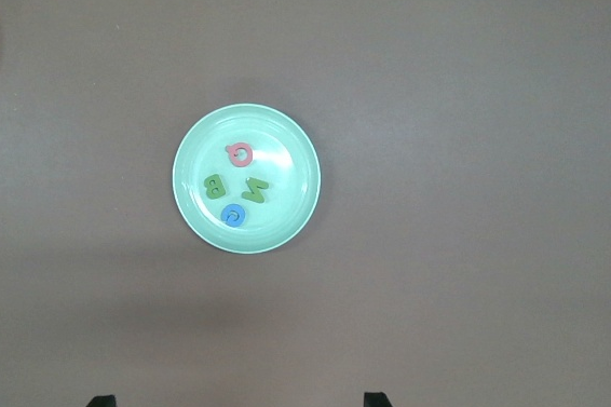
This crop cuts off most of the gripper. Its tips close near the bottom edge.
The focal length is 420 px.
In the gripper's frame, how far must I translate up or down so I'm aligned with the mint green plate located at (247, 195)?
It's 84 millimeters up.

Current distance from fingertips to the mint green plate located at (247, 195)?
It measures 437 millimeters.

